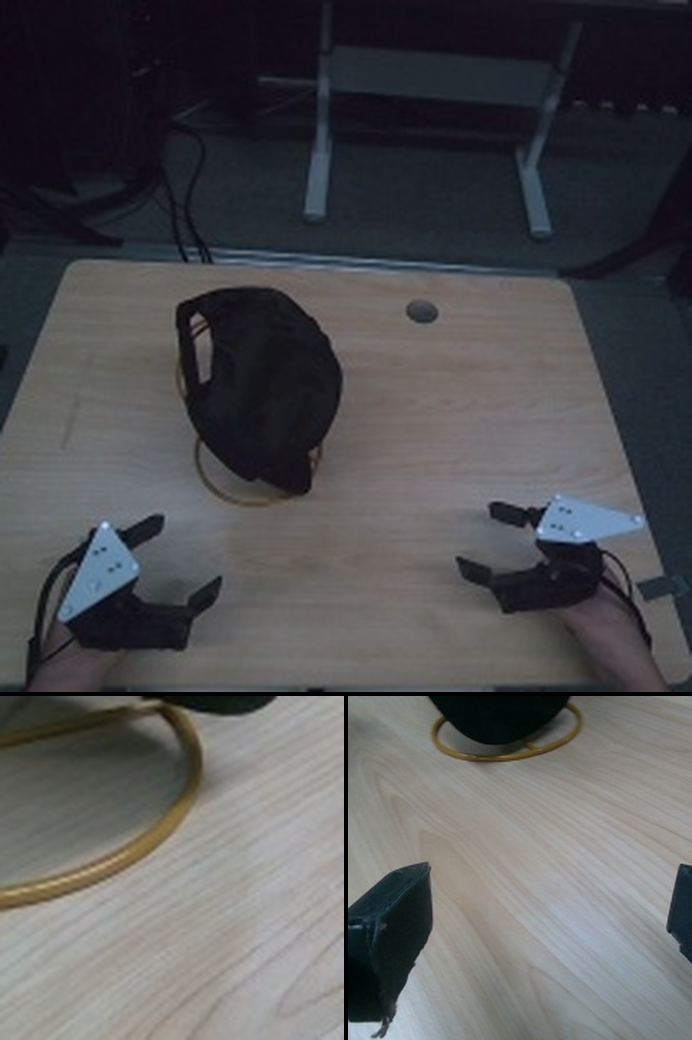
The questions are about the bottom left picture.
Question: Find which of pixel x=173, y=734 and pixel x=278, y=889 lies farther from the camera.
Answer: Between pixel x=173, y=734 and pixel x=278, y=889, the one lying at greater depth is pixel x=173, y=734.

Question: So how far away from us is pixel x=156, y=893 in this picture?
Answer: The z-distance from the camera to pixel x=156, y=893 is 20.9 centimetres.

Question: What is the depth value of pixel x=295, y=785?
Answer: The camera depth at pixel x=295, y=785 is 25.5 centimetres.

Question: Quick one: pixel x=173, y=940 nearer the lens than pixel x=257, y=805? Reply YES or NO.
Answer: YES

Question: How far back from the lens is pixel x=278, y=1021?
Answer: Measured from the camera, pixel x=278, y=1021 is 17.8 centimetres away.

